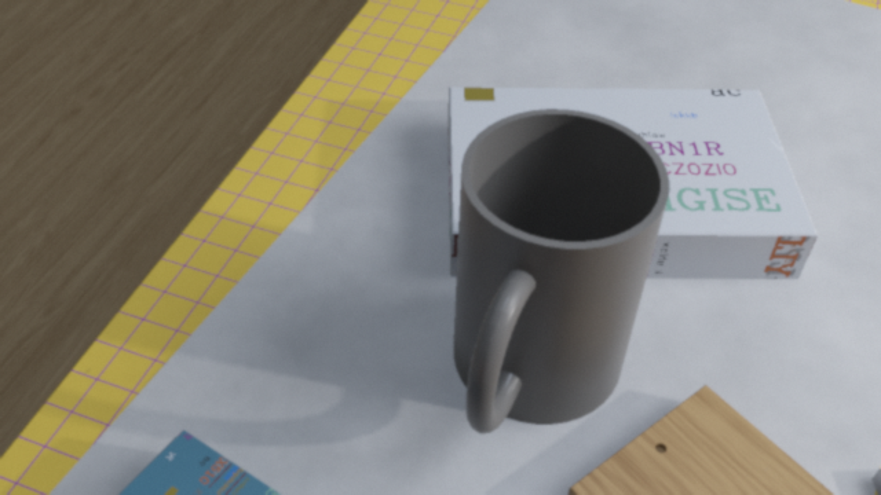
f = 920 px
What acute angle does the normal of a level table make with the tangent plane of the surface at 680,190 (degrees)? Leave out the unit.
90
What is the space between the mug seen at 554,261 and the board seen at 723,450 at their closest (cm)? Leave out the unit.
2.4
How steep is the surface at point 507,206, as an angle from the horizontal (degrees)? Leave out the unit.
90
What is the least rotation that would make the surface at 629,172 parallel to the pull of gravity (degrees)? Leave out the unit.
0
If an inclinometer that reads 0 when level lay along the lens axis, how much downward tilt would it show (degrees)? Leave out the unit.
47
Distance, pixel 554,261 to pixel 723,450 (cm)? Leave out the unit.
11.0
